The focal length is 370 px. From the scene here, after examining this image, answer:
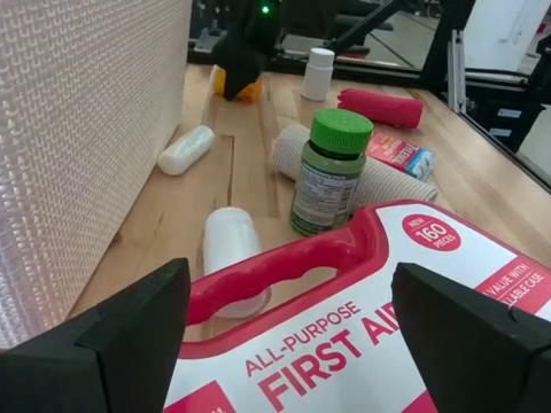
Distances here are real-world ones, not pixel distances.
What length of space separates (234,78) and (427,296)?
46.4 centimetres

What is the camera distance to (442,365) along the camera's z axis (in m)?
0.084

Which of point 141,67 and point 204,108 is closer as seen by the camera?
point 141,67

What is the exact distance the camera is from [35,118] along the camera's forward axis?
162 mm

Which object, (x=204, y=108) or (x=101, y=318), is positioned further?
(x=204, y=108)

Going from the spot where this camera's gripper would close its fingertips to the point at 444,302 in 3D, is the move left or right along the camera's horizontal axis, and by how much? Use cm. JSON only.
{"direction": "right", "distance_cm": 3.2}

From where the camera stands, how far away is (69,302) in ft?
0.797

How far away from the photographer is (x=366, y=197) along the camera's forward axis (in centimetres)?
39.0

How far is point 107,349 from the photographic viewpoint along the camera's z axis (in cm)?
5.9

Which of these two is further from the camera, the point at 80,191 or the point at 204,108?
the point at 204,108

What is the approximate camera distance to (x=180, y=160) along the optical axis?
427mm

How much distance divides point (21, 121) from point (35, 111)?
0.46 inches

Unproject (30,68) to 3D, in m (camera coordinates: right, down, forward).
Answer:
(-0.104, -0.059, 0.152)

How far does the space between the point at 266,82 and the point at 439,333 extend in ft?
2.450

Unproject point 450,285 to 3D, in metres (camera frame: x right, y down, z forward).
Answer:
(0.041, 0.018, 0.088)

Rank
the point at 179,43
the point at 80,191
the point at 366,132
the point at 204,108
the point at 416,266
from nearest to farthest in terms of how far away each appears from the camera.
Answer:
the point at 416,266 → the point at 80,191 → the point at 366,132 → the point at 179,43 → the point at 204,108

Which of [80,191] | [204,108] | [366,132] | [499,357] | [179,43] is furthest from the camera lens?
[204,108]

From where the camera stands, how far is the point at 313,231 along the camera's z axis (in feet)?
1.217

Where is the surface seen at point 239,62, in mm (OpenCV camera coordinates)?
(-47, -184, 474)

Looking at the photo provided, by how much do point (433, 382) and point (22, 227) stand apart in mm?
180

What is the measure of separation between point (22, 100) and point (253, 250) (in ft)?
0.563

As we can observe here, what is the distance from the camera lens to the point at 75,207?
0.221 metres

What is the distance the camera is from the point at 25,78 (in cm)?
15.0

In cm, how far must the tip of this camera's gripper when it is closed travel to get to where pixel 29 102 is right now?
13.7

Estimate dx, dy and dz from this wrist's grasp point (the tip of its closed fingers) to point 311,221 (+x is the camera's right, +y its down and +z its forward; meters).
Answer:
(0.030, -0.005, 0.255)

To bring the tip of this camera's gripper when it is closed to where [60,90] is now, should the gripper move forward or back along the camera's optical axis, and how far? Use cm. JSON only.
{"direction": "forward", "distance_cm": 7.0}
